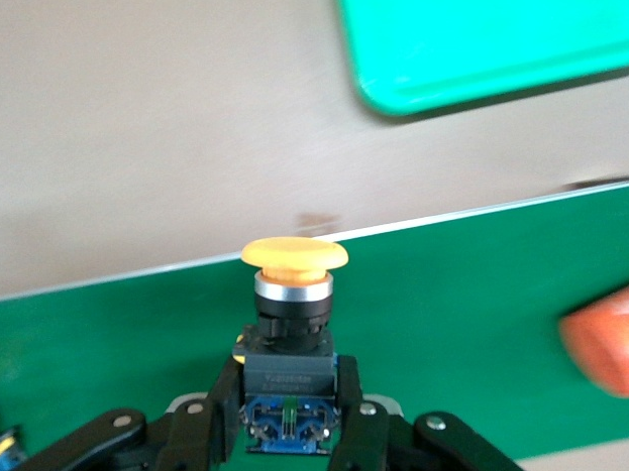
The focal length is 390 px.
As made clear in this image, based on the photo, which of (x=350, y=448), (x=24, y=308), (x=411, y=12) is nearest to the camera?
(x=350, y=448)

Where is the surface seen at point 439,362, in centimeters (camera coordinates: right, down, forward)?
(7.1, 7.2, 22.1)

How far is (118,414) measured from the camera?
111 mm

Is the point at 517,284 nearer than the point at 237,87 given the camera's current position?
Yes

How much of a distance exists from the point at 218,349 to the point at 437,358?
12.4cm

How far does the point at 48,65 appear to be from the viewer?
10.68 inches

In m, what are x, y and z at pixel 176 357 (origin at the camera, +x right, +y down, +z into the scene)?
(-0.077, 0.068, 0.217)

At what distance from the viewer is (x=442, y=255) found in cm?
21.6

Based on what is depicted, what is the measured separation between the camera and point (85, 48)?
27.1 cm

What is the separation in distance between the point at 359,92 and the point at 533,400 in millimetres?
217

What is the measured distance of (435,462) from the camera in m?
0.099

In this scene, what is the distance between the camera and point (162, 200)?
28.0 centimetres

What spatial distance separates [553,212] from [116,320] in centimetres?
25.0

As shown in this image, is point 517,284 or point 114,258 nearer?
point 517,284

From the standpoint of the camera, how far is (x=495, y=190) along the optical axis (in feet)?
0.932

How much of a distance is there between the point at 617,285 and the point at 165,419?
24.3 cm

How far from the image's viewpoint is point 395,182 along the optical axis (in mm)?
282
